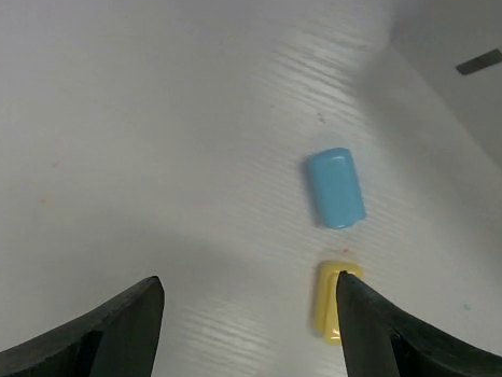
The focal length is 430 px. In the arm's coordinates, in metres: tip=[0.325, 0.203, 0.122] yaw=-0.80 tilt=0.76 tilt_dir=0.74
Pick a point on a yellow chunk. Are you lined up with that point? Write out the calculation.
Yellow chunk: pixel (330, 268)
Where the gripper would land if lowered straight down: (251, 243)
Error right in the image ≈ 0.045 m
Error up in the image ≈ -0.014 m
Image right, in the arm's axes = (cos(yaw), sin(yaw)) = (cos(-0.80), sin(-0.80)) = (0.697, -0.717)
Image up, in the arm's axes = (-sin(yaw), cos(yaw)) = (0.717, 0.697)
Move = error right * image right + error up * image up = 0.045 * (0.697, -0.717) + (-0.014) * (0.717, 0.697) = (0.021, -0.042) m
New position = tip + move = (0.325, 0.203) + (0.021, -0.042) = (0.346, 0.161) m
Distance to move = sqrt(0.021^2 + (-0.042)^2) = 0.047 m
Lined up (within 0.02 m)? 0.047 >= 0.02, so no
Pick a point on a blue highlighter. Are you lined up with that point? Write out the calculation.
Blue highlighter: pixel (334, 182)
Where the gripper would land if lowered straight down: (251, 243)
Error right in the image ≈ 0.045 m
Error up in the image ≈ 0.035 m
Image right, in the arm's axes = (cos(yaw), sin(yaw)) = (cos(-0.80), sin(-0.80)) = (0.697, -0.717)
Image up, in the arm's axes = (-sin(yaw), cos(yaw)) = (0.717, 0.697)
Move = error right * image right + error up * image up = 0.045 * (0.697, -0.717) + 0.035 * (0.717, 0.697) = (0.056, -0.008) m
New position = tip + move = (0.325, 0.203) + (0.056, -0.008) = (0.381, 0.195) m
Distance to move = sqrt(0.056^2 + (-0.008)^2) = 0.057 m
Lined up (within 0.02 m)? 0.057 >= 0.02, so no
